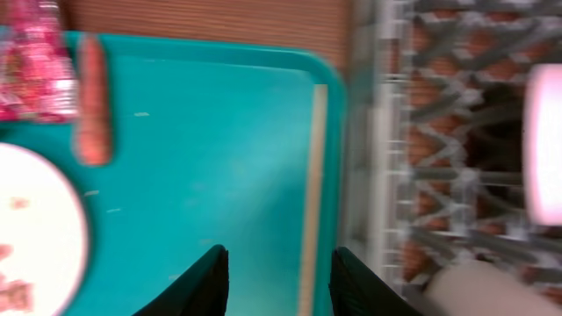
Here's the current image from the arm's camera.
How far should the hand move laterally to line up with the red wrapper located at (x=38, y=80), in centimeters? Left by 23.0 cm
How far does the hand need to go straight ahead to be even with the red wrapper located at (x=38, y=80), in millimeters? ~201 mm
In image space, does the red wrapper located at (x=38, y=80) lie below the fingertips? No
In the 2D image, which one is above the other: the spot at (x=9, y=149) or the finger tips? The spot at (x=9, y=149)
